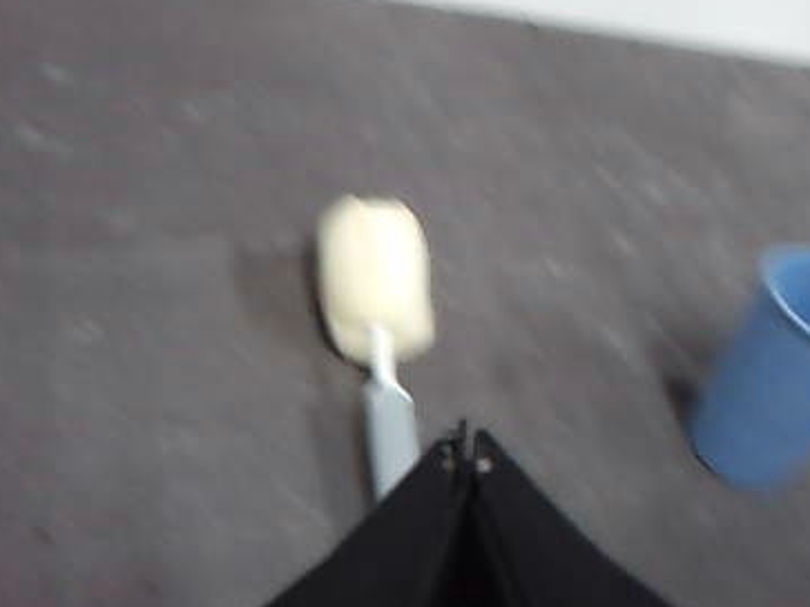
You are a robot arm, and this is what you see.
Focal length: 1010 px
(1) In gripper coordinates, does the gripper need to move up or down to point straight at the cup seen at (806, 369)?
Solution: Shift down.
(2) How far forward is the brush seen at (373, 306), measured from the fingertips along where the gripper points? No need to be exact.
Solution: Still 13 inches.
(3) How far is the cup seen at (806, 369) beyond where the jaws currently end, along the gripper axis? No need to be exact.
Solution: Still 12 inches.
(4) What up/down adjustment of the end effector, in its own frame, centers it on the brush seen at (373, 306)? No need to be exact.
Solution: Move the gripper 5 inches down.
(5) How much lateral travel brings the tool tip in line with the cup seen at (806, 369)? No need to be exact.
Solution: My estimate is 6 inches right.
